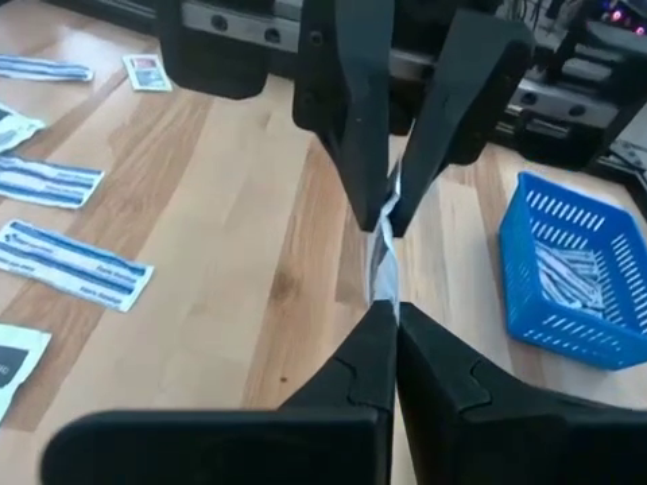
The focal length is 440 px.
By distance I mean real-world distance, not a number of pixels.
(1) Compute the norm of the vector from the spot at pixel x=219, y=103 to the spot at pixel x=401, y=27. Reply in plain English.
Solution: The distance is about 31.0 cm.
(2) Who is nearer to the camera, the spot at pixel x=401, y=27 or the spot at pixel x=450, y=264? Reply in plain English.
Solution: The spot at pixel x=401, y=27, I think.
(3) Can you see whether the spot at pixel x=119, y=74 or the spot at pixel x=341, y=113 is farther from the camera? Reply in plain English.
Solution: Looks like the spot at pixel x=119, y=74.
